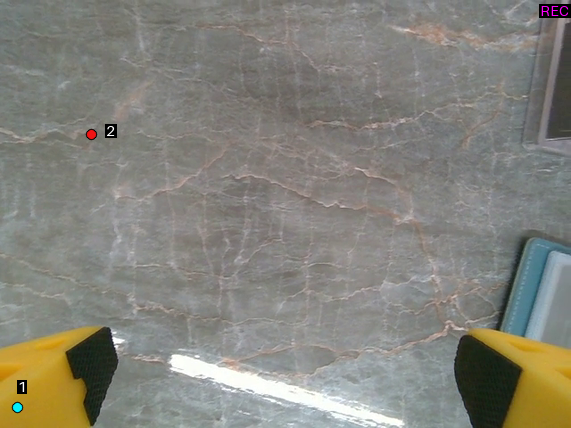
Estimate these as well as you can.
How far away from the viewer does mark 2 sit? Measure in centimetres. 17.3 cm
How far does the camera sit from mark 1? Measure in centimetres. 6.2 cm
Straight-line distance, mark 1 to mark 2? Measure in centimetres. 14.2 cm
